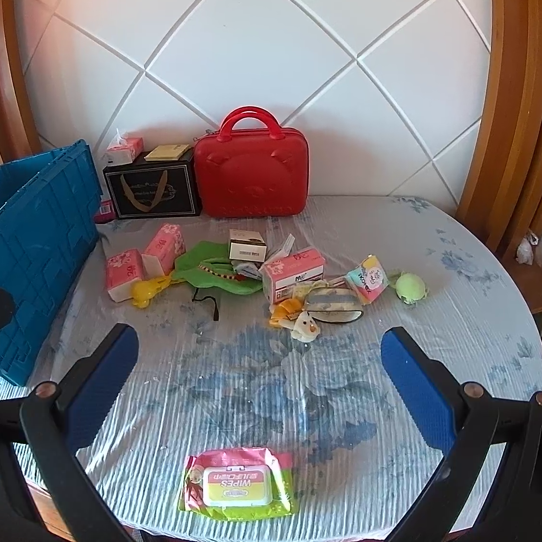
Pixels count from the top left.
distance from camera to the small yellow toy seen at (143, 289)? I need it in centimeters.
~58.7 centimeters
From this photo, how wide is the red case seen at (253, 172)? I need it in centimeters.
~29.4 centimeters
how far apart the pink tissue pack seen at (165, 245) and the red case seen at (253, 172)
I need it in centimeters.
~28.3 centimeters
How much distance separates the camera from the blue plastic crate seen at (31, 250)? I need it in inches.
~17.7 inches
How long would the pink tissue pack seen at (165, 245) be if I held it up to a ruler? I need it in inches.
~5.1 inches
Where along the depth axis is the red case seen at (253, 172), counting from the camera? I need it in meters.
~0.728 meters
